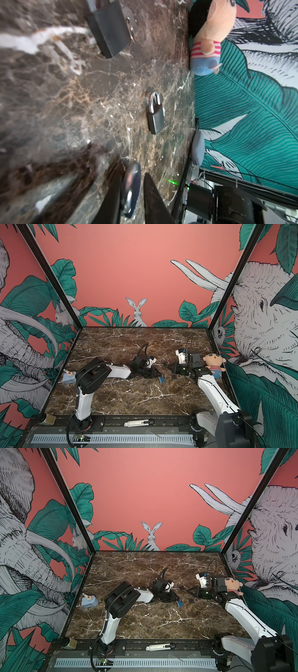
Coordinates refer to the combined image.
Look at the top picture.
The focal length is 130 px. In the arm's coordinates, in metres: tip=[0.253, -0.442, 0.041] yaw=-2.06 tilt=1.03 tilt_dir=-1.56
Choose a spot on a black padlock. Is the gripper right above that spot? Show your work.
Black padlock: at (155, 115)
Where the gripper would land: (130, 180)
Gap right in the image ≈ 0.073 m
Gap up in the image ≈ 0.039 m
Image right, in the arm's axes = (cos(yaw), sin(yaw)) = (cos(-2.06), sin(-2.06)) = (-0.470, -0.883)
Image up, in the arm's axes = (-sin(yaw), cos(yaw)) = (0.883, -0.470)
Move = gap right × image right + gap up × image up = 0.073 × (-0.470, -0.883) + 0.039 × (0.883, -0.470) = (0.000, -0.083) m
Goal = tip + move = (0.253, -0.442) + (0.000, -0.083) = (0.253, -0.525) m
Length of the move = √(0.000² + (-0.083)²) = 0.083 m
Lined up (within 0.02 m)? 0.083 ≥ 0.02, so no
